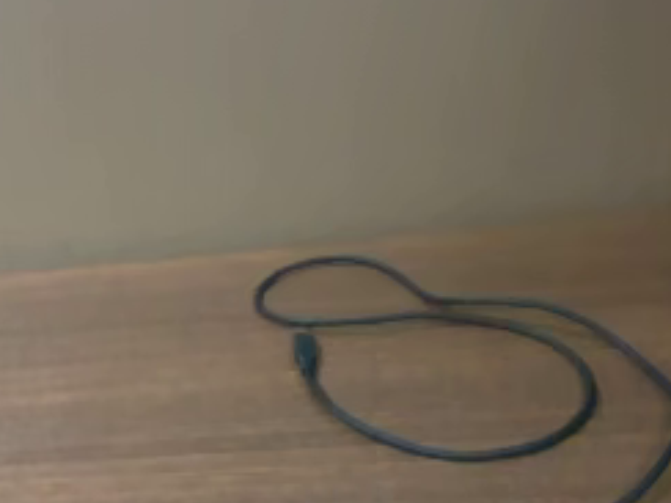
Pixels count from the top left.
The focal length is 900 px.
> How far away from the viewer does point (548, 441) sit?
Roughly 16.2 in.
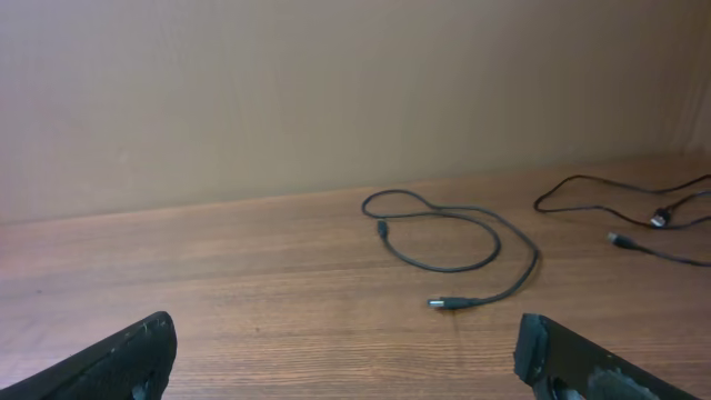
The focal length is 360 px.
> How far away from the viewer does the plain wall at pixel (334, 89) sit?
Roughly 22.8 in.
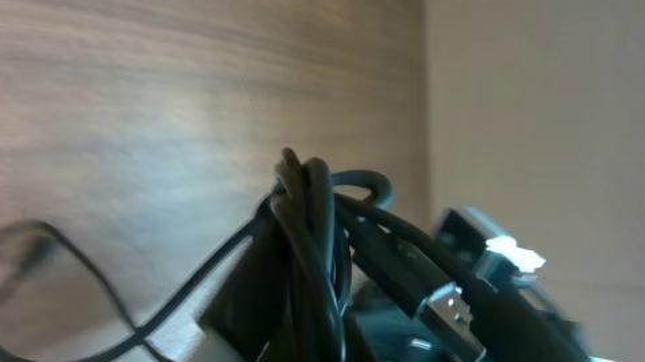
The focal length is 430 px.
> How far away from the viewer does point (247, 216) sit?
Roughly 17.8 in.
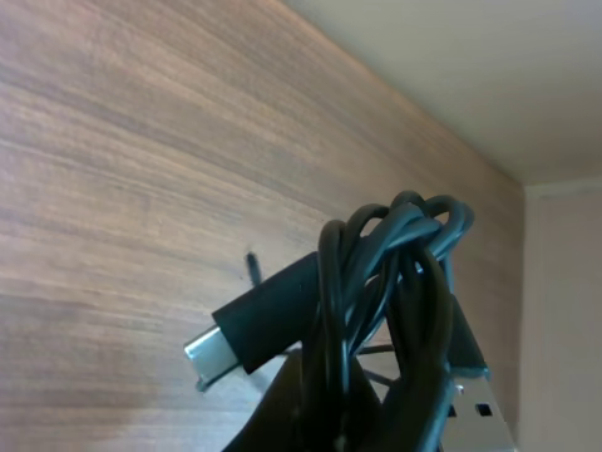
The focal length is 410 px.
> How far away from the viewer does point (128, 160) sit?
Roughly 14.5 in.
